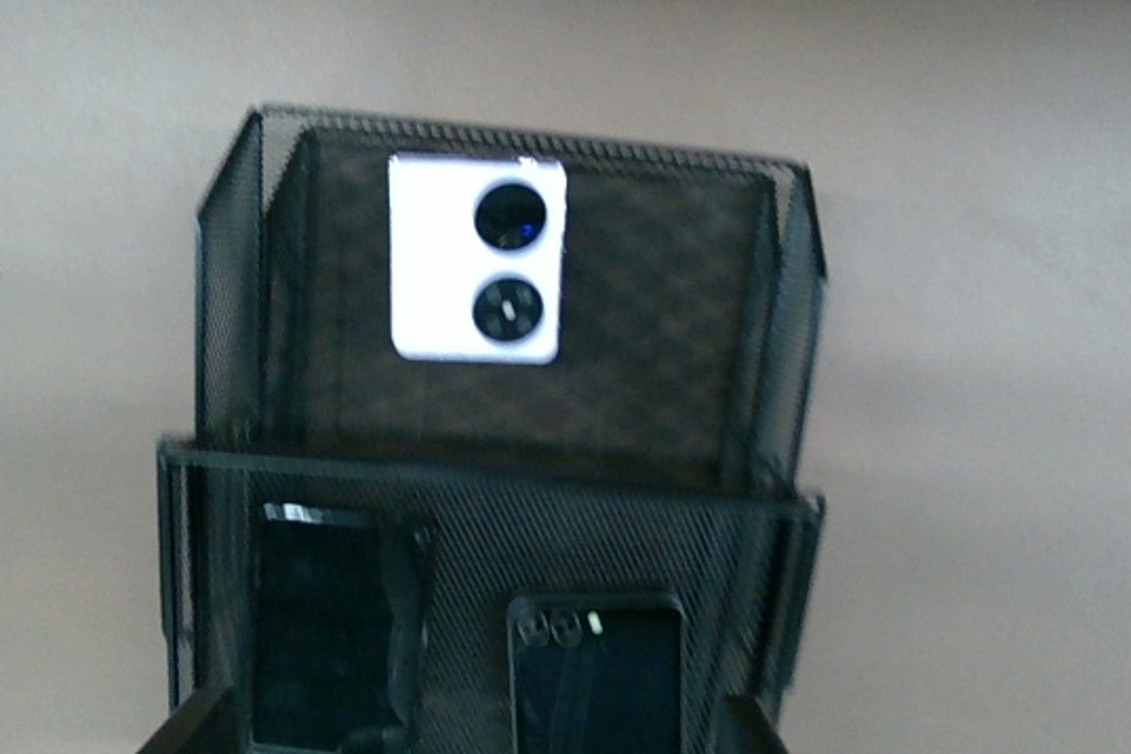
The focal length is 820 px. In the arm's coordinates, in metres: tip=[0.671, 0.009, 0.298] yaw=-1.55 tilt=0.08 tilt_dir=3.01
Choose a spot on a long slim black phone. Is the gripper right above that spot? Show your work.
Long slim black phone: pixel (319, 668)
Spot straight below the gripper: (519, 424)
Offset right in the picture: about -0.108 m
Offset up in the picture: about -0.123 m
Picture right, in the arm's axes = (cos(yaw), sin(yaw)) = (cos(-1.55), sin(-1.55)) = (0.021, -1.000)
Picture up, in the arm's axes = (-sin(yaw), cos(yaw)) = (1.000, 0.021)
Move = offset right * picture right + offset up * picture up = -0.108 * (0.021, -1.000) + (-0.123) * (1.000, 0.021) = (-0.125, 0.105) m
New position = tip + move = (0.671, 0.009) + (-0.125, 0.105) = (0.546, 0.114) m
Length of the move = sqrt((-0.125)^2 + 0.105^2) = 0.163 m
Lined up (within 0.02 m)? 0.163 >= 0.02, so no
